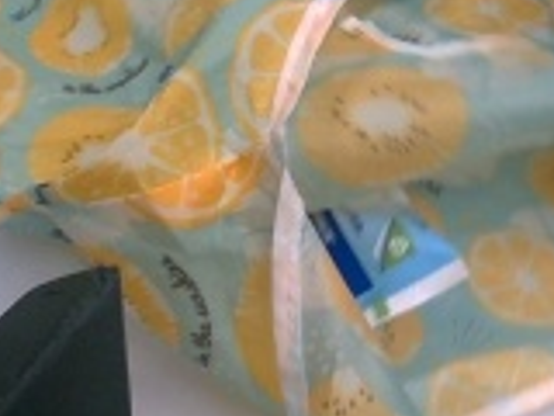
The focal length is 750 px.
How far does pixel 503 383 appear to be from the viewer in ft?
0.816

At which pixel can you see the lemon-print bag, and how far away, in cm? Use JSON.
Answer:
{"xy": [424, 130], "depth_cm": 22.2}

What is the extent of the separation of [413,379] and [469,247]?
0.219ft

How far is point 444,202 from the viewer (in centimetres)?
30.4

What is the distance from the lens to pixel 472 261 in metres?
0.284

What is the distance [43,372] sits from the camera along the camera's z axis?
0.246 ft

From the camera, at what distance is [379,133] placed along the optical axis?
0.221m

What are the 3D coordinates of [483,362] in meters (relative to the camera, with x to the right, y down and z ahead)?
(0.072, 0.053, 0.254)

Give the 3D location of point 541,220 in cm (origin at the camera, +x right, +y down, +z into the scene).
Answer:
(10.9, 0.5, 30.3)

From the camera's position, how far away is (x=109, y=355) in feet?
0.294

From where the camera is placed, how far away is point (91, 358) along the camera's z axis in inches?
3.37

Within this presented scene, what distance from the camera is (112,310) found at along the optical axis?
92 millimetres

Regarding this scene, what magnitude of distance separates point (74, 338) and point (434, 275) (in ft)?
0.670
